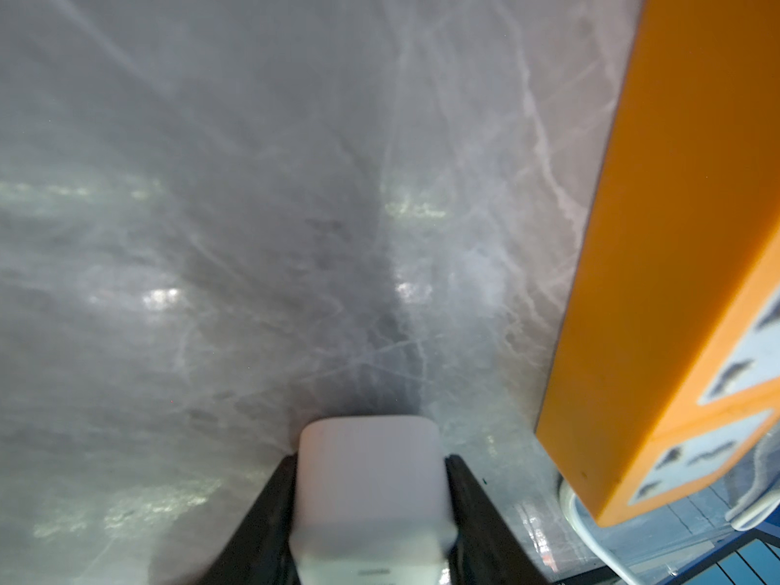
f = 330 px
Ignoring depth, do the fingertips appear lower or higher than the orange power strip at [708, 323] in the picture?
Lower
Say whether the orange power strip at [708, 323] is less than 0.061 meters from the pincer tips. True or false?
False
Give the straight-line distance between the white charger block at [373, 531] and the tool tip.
Around 2.2 centimeters
